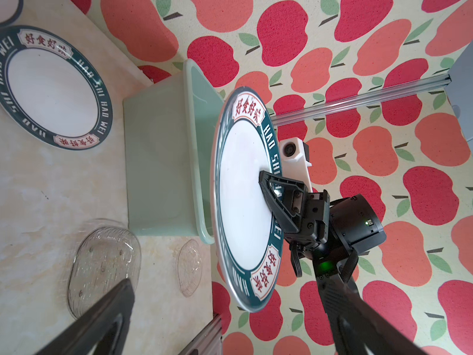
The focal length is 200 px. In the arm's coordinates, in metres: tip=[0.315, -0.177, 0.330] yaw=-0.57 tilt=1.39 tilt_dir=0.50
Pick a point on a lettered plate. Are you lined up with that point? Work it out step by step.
Lettered plate: pixel (46, 83)
Where the gripper would land if lowered straight down: left of the image
Gap right in the image ≈ -0.020 m (as if seen from straight overhead; perspective puts the point's pixel right of the landing spot)
Gap up in the image ≈ 0.285 m
Image right, in the arm's axes = (cos(yaw), sin(yaw)) = (cos(-0.57), sin(-0.57)) = (0.842, -0.540)
Image up, in the arm's axes = (-sin(yaw), cos(yaw)) = (0.540, 0.842)
Move = gap right × image right + gap up × image up = -0.020 × (0.842, -0.540) + 0.285 × (0.540, 0.842) = (0.137, 0.251) m
Goal = tip + move = (0.315, -0.177) + (0.137, 0.251) = (0.452, 0.074) m
Length of the move = √(0.137² + 0.251²) = 0.286 m
Lined up (within 0.02 m)? 0.286 ≥ 0.02, so no
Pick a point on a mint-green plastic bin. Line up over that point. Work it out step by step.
Mint-green plastic bin: pixel (172, 112)
Where the gripper would land if lowered straight down: left of the image
Gap right in the image ≈ 0.122 m
Gap up in the image ≈ 0.315 m
Image right, in the arm's axes = (cos(yaw), sin(yaw)) = (cos(-0.57), sin(-0.57)) = (0.842, -0.540)
Image up, in the arm's axes = (-sin(yaw), cos(yaw)) = (0.540, 0.842)
Move = gap right × image right + gap up × image up = 0.122 × (0.842, -0.540) + 0.315 × (0.540, 0.842) = (0.273, 0.199) m
Goal = tip + move = (0.315, -0.177) + (0.273, 0.199) = (0.588, 0.022) m
Length of the move = √(0.273² + 0.199²) = 0.338 m
Already lined up (within 0.02 m)? 0.338 ≥ 0.02, so no
